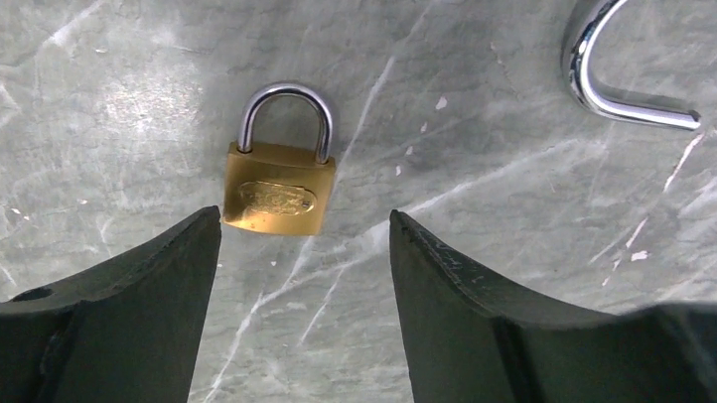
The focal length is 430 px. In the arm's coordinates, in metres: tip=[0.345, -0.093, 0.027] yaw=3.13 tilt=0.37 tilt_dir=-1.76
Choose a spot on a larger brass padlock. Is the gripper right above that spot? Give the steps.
Larger brass padlock: at (280, 177)
Where the gripper would land: (303, 214)
Offset right in the image ≈ -0.008 m
Offset up in the image ≈ 0.014 m
Image right, in the arm's axes = (cos(yaw), sin(yaw)) = (cos(3.13), sin(3.13)) = (-1.000, 0.012)
Image up, in the arm's axes = (-sin(yaw), cos(yaw)) = (-0.012, -1.000)
Move = offset right × image right + offset up × image up = -0.008 × (-1.000, 0.012) + 0.014 × (-0.012, -1.000) = (0.008, -0.014) m
Target = tip + move = (0.345, -0.093) + (0.008, -0.014) = (0.353, -0.107) m
Length of the move = √(0.008² + (-0.014)²) = 0.016 m
Lined up (within 0.02 m)? 0.016 < 0.02, so yes
